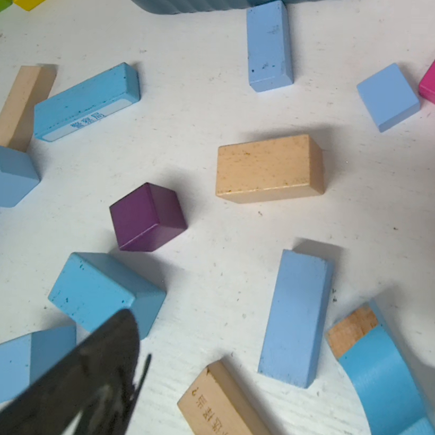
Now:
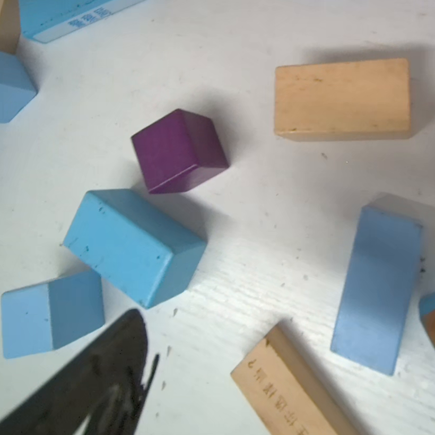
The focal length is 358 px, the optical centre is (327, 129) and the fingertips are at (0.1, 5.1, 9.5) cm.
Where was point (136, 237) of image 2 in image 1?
[107, 286]
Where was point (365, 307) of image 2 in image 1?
[284, 331]
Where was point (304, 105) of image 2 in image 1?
[237, 172]
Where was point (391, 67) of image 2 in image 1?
[297, 141]
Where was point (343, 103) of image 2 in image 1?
[264, 169]
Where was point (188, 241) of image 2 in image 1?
[149, 289]
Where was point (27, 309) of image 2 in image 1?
[11, 357]
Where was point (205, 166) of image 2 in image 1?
[165, 226]
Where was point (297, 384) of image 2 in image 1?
[230, 405]
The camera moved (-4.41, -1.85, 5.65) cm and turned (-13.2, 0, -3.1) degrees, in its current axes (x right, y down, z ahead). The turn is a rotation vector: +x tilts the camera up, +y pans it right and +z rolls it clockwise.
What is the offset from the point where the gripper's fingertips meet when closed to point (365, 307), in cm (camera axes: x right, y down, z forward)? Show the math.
Same point in image 1: (284, 331)
Lens distortion: small
Without the rotation = (284, 331) rotated by (13.2, 0, 3.1) degrees = (280, 231)
Parallax in x = 280 − 365 = -85 px
Pixels from centre = 280 − 327 = -47 px
Depth = (focal length × move right − pixels from centre × move ahead) ÷ parallax = (358 × (-4.41) − (-47) × 5.65) ÷ (-85) = (-1578.78 − (-265.55)) ÷ (-85) = -1313.23 ÷ (-85) = 15.4 cm
Right of the camera ≈ 1.6 cm
Down from the camera ≈ 7.1 cm
Offset = (right, down, depth) − fingertips = (1.6, 7.1, 15.4) − (0.1, 5.1, 9.5) = (1.5, 2.0, 5.9) cm
Would closing now pinch that exact spot? no
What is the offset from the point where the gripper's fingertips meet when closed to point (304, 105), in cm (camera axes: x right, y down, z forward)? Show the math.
Same point in image 1: (237, 172)
Lens distortion: small
Without the rotation = (237, 172) rotated by (13.2, 0, 3.1) degrees = (237, 84)
Parallax in x = 237 − 304 = -67 px
Pixels from centre = 237 − 327 = -90 px
Depth = (focal length × move right − pixels from centre × move ahead) ÷ parallax = (358 × (-4.41) − (-90) × 5.65) ÷ (-67) = (-1578.78 − (-508.5)) ÷ (-67) = -1070.28 ÷ (-67) = 16.0 cm
Right of the camera = (x − centre x) × depth ÷ focal length = (304 − 327) × 16.0 ÷ 358 = -1.0 cm
Down from the camera = (y − centre y) × depth ÷ focal length = (105 − 129) × 16.0 ÷ 358 = -1.1 cm
Offset = (right, down, depth) − fingertips = (-1.0, -1.1, 16.0) − (0.1, 5.1, 9.5) = (-1.1, -6.2, 6.5) cm
Would closing now pinch that exact spot? no
